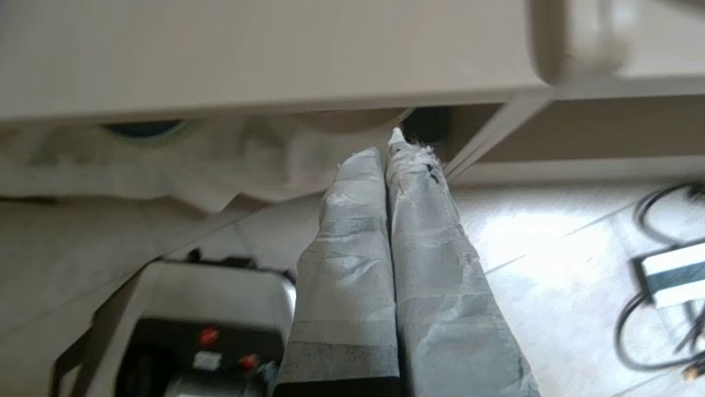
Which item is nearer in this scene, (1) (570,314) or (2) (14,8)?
(2) (14,8)

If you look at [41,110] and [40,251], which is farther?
[40,251]

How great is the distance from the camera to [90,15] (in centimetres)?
28.2

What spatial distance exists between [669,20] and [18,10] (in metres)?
0.322

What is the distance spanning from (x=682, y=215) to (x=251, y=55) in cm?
111.6

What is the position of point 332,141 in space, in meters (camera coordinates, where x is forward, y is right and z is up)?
(0.690, -0.025, 0.071)

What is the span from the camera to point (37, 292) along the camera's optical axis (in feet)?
4.033

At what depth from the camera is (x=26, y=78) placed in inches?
11.16

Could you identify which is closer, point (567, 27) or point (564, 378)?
point (567, 27)

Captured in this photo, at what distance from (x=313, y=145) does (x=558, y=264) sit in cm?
67.7

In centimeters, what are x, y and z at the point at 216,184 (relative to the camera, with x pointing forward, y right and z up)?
(76.0, -18.8, 1.9)

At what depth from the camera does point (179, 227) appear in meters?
1.210

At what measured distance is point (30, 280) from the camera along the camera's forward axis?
1232 millimetres

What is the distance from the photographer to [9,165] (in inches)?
29.47

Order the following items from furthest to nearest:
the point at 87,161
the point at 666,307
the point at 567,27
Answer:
the point at 666,307 → the point at 87,161 → the point at 567,27

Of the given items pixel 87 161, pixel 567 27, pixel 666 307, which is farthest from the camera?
pixel 666 307

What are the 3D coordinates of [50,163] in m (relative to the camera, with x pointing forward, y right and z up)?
(0.752, -0.418, 0.049)

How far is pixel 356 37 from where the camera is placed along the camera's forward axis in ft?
0.884

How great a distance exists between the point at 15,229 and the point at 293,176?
2.820 feet

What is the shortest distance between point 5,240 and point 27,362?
0.280 m

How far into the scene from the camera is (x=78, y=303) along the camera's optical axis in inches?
47.78

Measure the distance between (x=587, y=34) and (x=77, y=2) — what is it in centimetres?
25.0

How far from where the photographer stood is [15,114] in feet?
0.929
